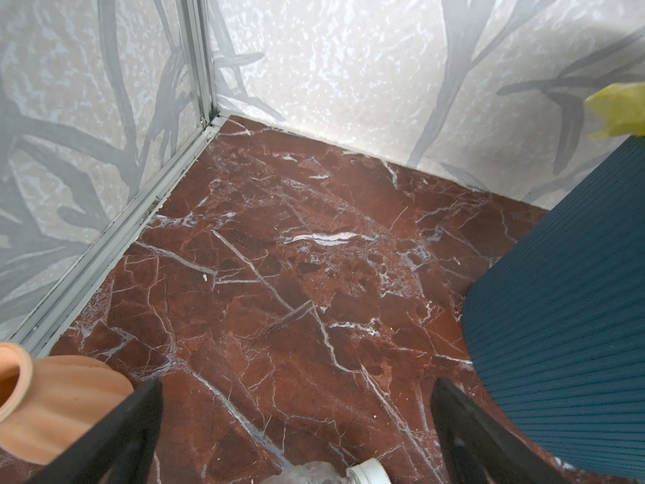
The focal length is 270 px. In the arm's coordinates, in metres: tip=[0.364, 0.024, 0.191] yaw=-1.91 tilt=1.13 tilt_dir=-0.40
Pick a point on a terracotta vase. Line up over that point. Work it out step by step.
Terracotta vase: pixel (19, 399)
Spot straight below the gripper: (265, 440)
Gap right in the picture ≈ -0.121 m
Gap up in the picture ≈ 0.006 m
Picture right, in the arm's axes = (cos(yaw), sin(yaw)) = (cos(-1.91), sin(-1.91)) = (-0.333, -0.943)
Picture up, in the arm's axes = (-sin(yaw), cos(yaw)) = (0.943, -0.333)
Move = gap right × picture right + gap up × picture up = -0.121 × (-0.333, -0.943) + 0.006 × (0.943, -0.333) = (0.046, 0.112) m
Target = tip + move = (0.364, 0.024) + (0.046, 0.112) = (0.410, 0.136) m
Distance to move = √(0.046² + 0.112²) = 0.121 m
Lined up already (within 0.02 m)? 0.121 ≥ 0.02, so no
